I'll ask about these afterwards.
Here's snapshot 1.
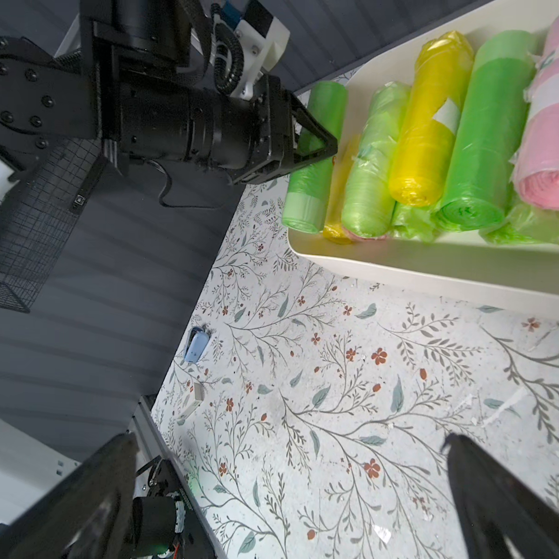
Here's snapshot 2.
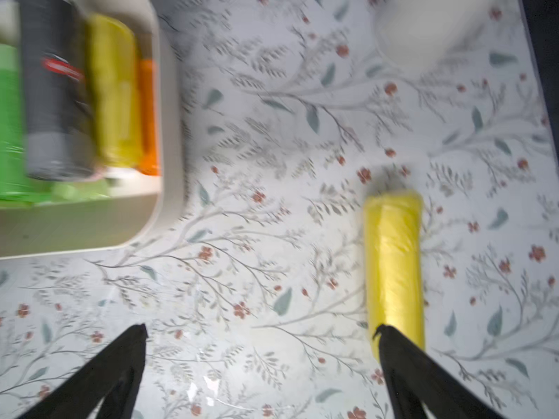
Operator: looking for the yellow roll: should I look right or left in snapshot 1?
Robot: right
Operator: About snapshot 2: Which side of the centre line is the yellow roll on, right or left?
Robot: right
